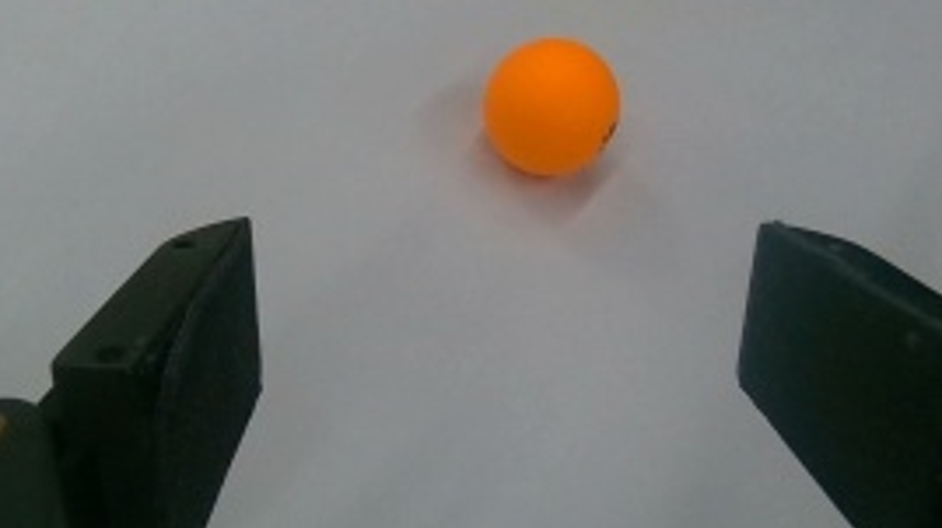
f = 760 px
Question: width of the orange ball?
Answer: 3.8 cm

